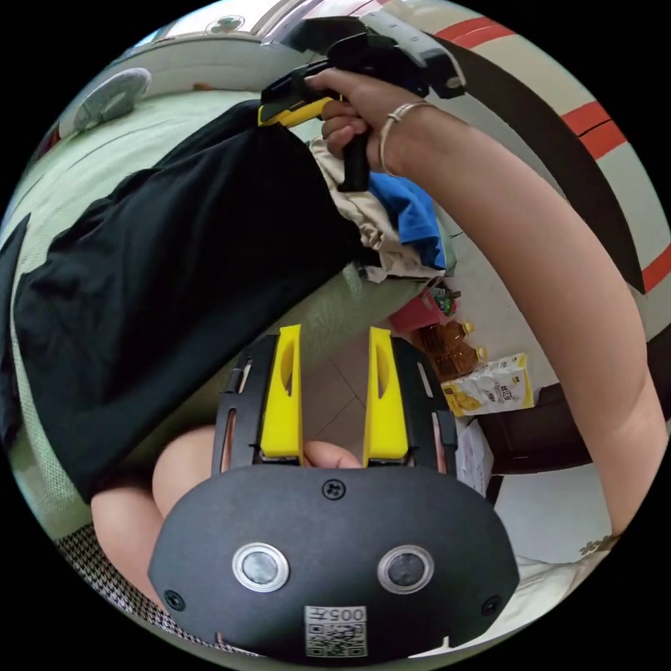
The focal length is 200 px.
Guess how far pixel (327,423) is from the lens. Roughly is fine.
Roughly 83 cm.
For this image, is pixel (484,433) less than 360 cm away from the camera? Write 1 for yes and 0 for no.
1
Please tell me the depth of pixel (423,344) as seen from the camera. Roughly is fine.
Roughly 120 cm.
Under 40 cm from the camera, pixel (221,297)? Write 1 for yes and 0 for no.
1
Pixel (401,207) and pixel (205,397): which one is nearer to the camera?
Pixel (205,397).
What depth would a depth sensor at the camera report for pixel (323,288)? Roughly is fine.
Roughly 32 cm.
